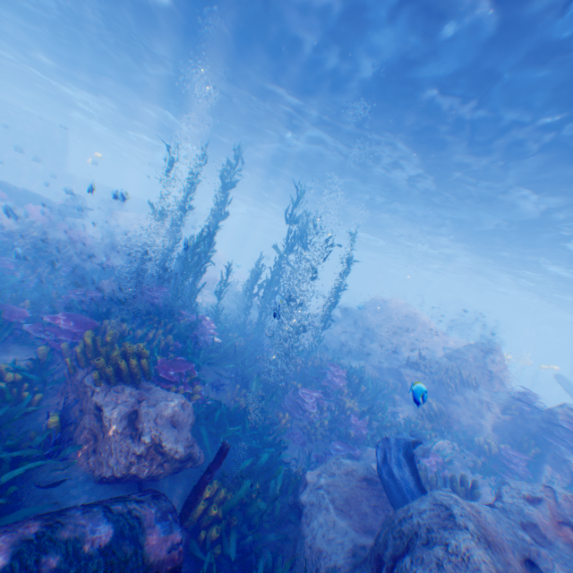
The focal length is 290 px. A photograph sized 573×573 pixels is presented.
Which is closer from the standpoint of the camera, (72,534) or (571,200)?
(72,534)

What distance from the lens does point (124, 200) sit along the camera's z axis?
8922 mm

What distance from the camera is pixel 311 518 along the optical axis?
18.0ft

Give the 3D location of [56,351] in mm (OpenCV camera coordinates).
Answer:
(-5742, 1623, 7164)

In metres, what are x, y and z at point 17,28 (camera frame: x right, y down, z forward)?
(-16.89, -16.21, 17.98)

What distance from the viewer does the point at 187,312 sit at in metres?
10.7

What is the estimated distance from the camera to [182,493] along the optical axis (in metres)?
5.32

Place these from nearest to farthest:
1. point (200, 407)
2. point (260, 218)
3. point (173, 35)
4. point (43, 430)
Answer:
point (43, 430)
point (200, 407)
point (173, 35)
point (260, 218)

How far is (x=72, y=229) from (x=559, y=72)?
2670cm

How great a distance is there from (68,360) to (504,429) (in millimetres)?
14054

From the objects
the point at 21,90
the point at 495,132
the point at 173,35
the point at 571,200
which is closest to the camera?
the point at 495,132

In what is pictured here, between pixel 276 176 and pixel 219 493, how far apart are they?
26.8 m

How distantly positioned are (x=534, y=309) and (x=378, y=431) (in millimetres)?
49792

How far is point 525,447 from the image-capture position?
9.96 metres

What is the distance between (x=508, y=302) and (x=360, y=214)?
34570 millimetres

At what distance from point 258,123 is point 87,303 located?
15.1 meters

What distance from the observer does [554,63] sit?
828 centimetres

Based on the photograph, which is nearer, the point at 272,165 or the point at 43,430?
the point at 43,430

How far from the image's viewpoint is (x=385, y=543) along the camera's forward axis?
4121 mm

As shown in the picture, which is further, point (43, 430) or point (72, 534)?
point (43, 430)

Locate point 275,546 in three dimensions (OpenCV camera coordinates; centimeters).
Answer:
(-22, 506, 557)

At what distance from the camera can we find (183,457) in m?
5.34

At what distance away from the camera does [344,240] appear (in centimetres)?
4700
